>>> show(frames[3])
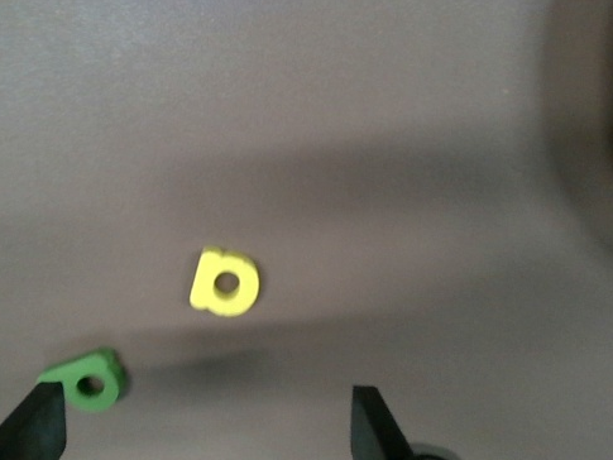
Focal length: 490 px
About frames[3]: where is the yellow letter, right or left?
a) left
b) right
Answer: a
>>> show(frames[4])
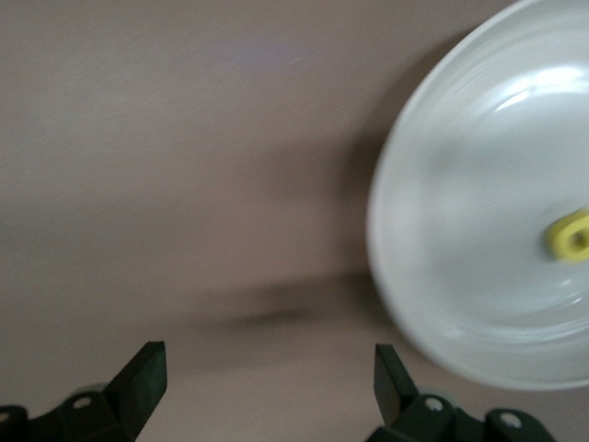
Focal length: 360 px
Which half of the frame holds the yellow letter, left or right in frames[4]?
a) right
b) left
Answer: a
